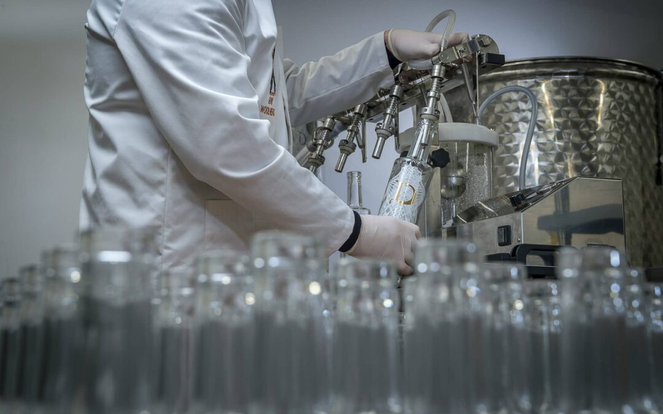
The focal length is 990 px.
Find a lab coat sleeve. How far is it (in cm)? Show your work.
Position in the image: (337, 81)
Opposite edges: (288, 103), (387, 57)
Span in the image = √((387 - 288)² + (103 - 57)²) = 109 px
Real span ≈ 23.4 cm
Distance from the camera = focal length × real span / span in the image = 990 × 23.4 / 109 = 212.5 cm
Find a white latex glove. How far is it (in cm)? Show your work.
Position in the image: (418, 43)
Opposite edges: (387, 45), (469, 38)
Span in the image = √((469 - 387)² + (45 - 38)²) = 82 px
Real span ≈ 17.0 cm
Distance from the camera = focal length × real span / span in the image = 990 × 17.0 / 82 = 205.2 cm
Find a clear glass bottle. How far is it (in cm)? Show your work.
Position in the image: (118, 322)
Opposite edges: (117, 230), (120, 412)
Span in the image = √((120 - 117)² + (412 - 230)²) = 182 px
Real span ≈ 18.7 cm
Distance from the camera = focal length × real span / span in the image = 990 × 18.7 / 182 = 101.7 cm
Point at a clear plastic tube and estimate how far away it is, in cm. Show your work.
Position in the image: (529, 129)
Opposite edges: (509, 87), (523, 189)
Span in the image = √((523 - 509)² + (189 - 87)²) = 103 px
Real span ≈ 24.1 cm
Distance from the camera = focal length × real span / span in the image = 990 × 24.1 / 103 = 231.6 cm
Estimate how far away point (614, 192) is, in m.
2.026
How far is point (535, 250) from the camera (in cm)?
190.2
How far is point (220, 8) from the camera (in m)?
1.574
